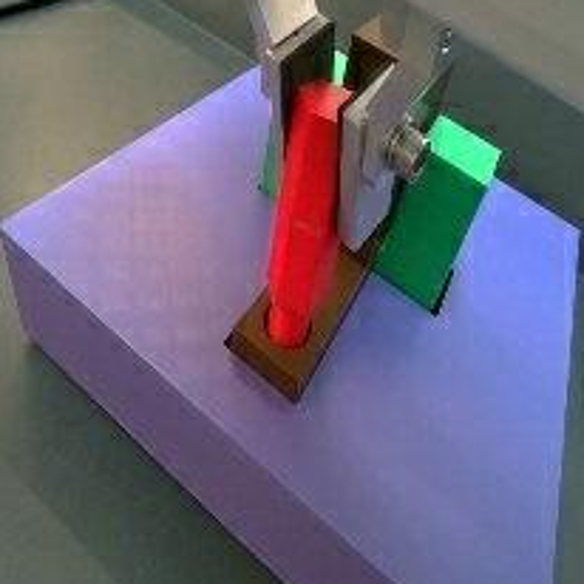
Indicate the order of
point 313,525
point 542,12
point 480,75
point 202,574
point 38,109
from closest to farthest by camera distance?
point 542,12, point 313,525, point 202,574, point 38,109, point 480,75

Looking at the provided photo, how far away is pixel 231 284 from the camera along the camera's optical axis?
19.2 centimetres

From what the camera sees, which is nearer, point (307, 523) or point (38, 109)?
point (307, 523)

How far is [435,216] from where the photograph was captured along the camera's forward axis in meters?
0.188

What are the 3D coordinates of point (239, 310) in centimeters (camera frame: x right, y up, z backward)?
(-2.2, -0.6, -18.5)

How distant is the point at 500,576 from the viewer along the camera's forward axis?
14.4 centimetres

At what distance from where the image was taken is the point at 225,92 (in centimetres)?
28.0

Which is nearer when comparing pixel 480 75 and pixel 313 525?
pixel 313 525

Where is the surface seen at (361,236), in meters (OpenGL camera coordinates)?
(0.022, 0.013, -0.139)

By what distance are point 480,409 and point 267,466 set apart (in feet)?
0.305

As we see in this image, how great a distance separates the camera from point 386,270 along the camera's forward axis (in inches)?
8.34

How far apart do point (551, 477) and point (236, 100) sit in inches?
8.92

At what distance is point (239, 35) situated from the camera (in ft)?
1.419

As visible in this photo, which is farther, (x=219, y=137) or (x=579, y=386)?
(x=579, y=386)

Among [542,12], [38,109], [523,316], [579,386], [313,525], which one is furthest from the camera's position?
[38,109]

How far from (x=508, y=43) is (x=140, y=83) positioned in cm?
35.6

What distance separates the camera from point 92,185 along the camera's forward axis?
0.207 m

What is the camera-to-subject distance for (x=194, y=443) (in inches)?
6.64

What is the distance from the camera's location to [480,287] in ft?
0.744

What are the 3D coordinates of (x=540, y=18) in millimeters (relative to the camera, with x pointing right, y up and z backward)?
(35, 29, -61)

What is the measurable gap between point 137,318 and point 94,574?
0.245ft

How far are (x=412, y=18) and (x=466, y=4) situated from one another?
3.0cm

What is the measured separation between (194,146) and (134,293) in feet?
0.290
